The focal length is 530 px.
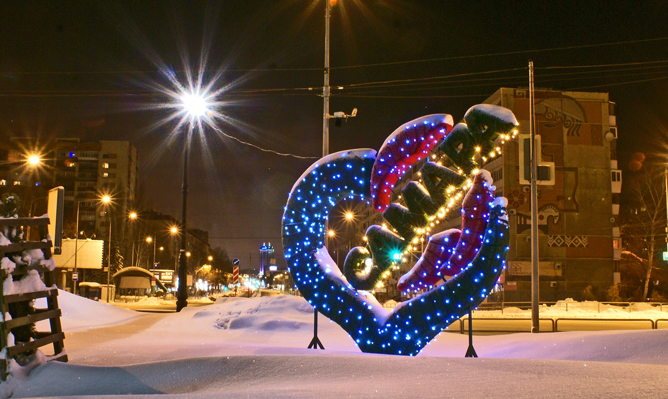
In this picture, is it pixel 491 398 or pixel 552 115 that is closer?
pixel 491 398

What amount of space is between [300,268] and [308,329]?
4843 millimetres

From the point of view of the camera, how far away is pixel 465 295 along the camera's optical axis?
31.3ft

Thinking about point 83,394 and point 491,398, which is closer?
point 491,398

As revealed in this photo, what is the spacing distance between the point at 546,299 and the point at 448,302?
155 ft

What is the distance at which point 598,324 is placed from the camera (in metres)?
25.5

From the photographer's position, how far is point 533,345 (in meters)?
11.1

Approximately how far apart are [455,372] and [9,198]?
6.93m

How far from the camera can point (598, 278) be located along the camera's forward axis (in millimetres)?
54065

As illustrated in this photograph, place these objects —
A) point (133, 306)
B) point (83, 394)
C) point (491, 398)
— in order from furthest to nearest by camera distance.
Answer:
point (133, 306), point (83, 394), point (491, 398)

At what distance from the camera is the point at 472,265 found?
9.61 m

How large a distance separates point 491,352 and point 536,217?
8668 millimetres

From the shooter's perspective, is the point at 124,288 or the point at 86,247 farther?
the point at 124,288

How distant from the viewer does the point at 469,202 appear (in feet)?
32.8

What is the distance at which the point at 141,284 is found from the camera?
58.2 m

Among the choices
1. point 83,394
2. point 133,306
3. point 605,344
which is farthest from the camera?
point 133,306

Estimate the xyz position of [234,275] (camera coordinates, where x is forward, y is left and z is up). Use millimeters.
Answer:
(33925, 6387, -4921)

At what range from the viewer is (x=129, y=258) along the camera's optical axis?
76704 millimetres

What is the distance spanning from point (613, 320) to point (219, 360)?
2444 cm

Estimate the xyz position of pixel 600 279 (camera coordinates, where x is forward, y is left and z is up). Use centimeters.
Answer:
(5413, -2657, -806)

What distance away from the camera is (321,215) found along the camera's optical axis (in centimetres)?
1084

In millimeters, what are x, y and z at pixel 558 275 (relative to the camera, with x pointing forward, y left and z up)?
(53483, -22132, -7558)

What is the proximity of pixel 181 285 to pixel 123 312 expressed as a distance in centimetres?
308
